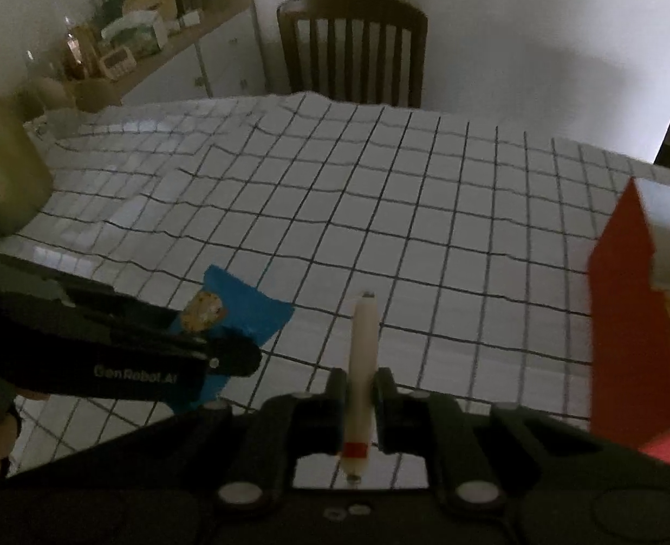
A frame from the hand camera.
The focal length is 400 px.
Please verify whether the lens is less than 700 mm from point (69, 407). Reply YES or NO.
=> YES
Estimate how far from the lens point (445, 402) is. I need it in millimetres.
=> 90
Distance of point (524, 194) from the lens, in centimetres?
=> 38.8
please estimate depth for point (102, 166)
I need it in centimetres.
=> 50.9
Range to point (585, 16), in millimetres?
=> 726
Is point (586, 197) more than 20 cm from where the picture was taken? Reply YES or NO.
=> YES
